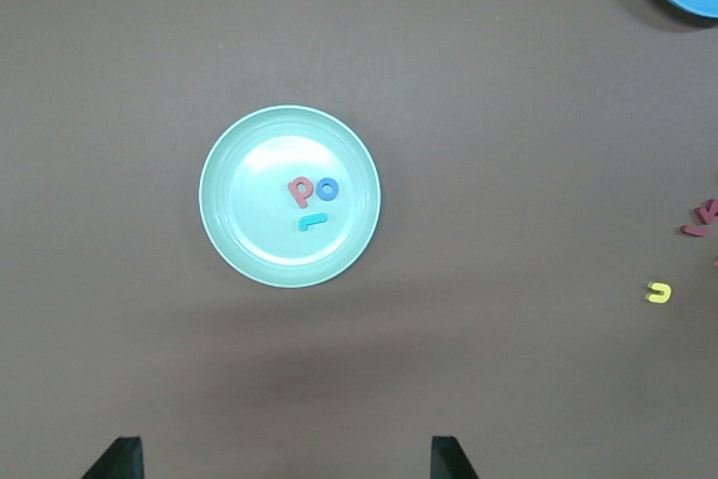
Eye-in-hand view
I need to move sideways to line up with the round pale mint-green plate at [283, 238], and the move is 3.1 cm left.
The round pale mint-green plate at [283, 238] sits 55.5 cm from the camera.
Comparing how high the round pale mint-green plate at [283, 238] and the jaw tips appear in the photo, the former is higher.
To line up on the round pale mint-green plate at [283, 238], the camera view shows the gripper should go up.
